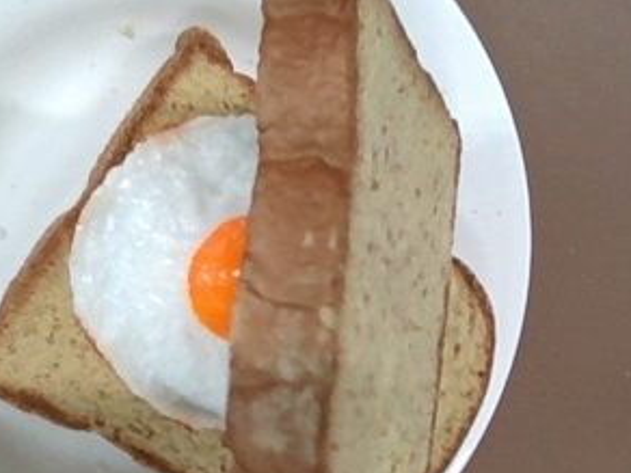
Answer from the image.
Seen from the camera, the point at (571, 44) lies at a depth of 13 in.
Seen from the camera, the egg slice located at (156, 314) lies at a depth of 9 in.
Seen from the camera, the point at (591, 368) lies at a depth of 14 in.
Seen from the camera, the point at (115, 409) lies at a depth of 9 in.
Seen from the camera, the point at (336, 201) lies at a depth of 6 in.
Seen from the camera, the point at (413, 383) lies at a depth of 7 in.
